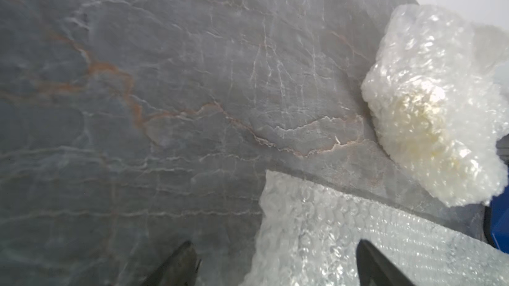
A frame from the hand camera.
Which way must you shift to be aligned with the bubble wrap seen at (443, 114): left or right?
right

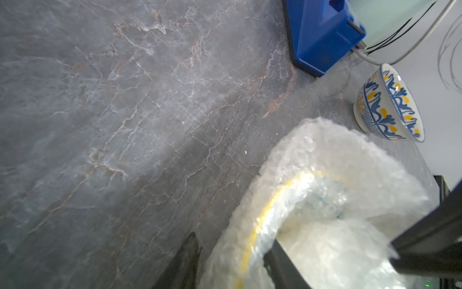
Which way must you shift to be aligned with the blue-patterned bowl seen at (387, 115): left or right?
right

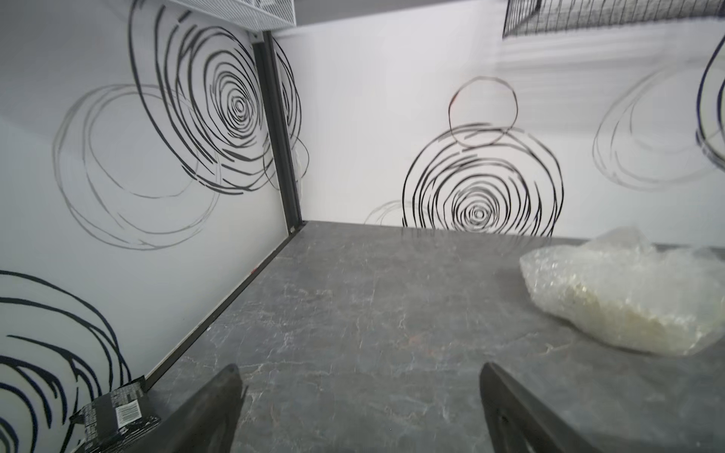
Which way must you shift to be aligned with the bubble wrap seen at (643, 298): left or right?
right

